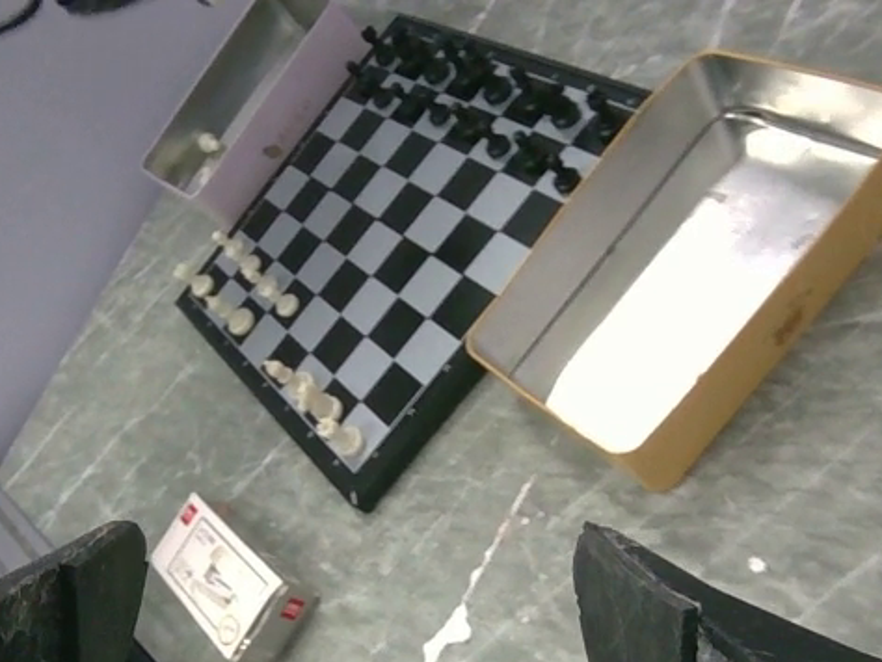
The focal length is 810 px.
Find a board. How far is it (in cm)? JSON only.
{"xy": [393, 222], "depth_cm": 52.3}
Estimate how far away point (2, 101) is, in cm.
66.0
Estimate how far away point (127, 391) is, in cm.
66.2
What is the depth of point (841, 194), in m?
0.371
